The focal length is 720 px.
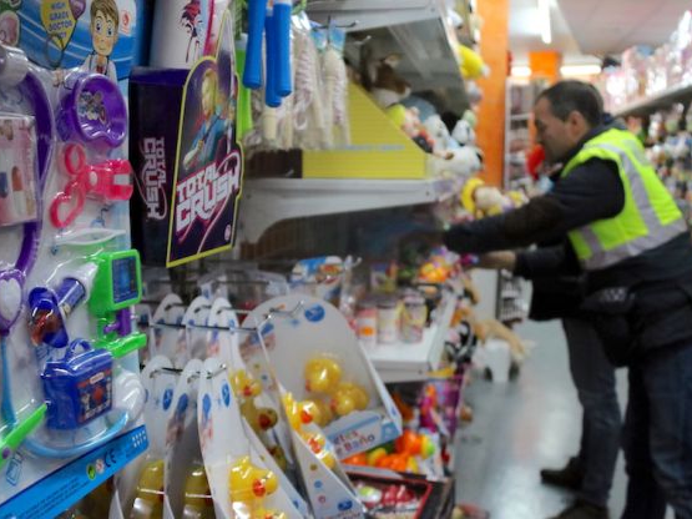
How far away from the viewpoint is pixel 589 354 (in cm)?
302

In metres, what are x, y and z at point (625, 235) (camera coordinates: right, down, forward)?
(0.91, -0.08, 2.37)

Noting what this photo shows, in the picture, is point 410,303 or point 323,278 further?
point 410,303

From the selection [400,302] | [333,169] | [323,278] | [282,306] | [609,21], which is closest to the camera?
[282,306]

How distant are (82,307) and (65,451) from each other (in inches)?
4.7

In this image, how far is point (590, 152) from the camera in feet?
7.66

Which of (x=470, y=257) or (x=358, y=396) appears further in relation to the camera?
(x=470, y=257)

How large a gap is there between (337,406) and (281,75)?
2.17ft

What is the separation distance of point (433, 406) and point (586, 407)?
0.89 metres

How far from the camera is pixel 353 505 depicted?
1.13m

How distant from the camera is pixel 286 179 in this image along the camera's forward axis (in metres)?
1.74

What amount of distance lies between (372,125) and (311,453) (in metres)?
1.02

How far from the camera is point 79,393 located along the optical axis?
59cm

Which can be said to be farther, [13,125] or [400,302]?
[400,302]

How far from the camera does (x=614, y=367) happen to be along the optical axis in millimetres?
2883

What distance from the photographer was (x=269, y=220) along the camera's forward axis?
1.71m

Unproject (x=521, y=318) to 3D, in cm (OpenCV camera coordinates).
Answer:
(146, 49, 601)

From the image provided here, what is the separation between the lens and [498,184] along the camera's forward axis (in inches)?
269

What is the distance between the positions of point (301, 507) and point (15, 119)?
0.72m

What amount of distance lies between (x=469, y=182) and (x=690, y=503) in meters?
1.80

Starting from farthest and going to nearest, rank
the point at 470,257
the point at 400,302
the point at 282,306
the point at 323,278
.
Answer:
1. the point at 470,257
2. the point at 400,302
3. the point at 323,278
4. the point at 282,306

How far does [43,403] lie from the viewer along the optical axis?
0.58 meters

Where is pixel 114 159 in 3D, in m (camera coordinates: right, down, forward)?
(-0.22, -0.09, 0.67)
